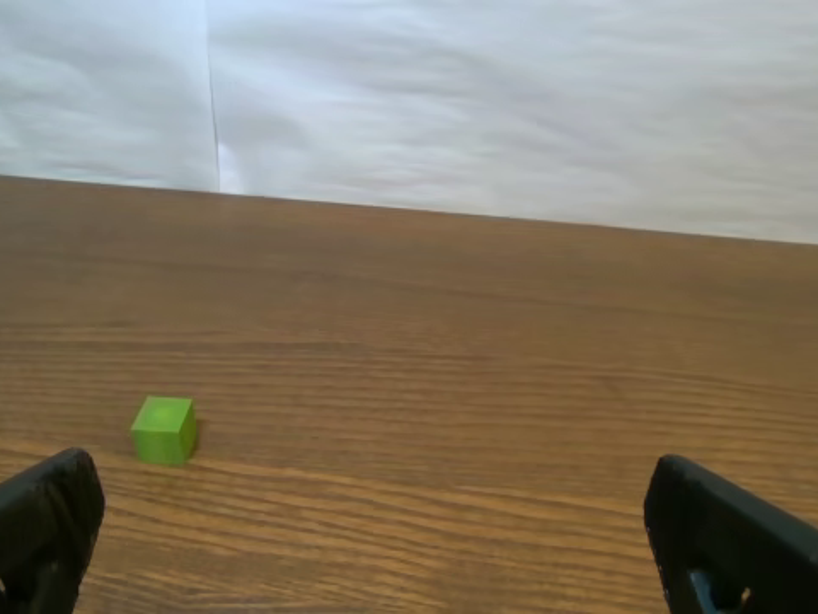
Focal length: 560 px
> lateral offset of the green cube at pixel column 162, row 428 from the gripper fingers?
Left by 11.7 centimetres.
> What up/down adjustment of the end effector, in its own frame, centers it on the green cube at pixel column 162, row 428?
Down by 12.6 centimetres.
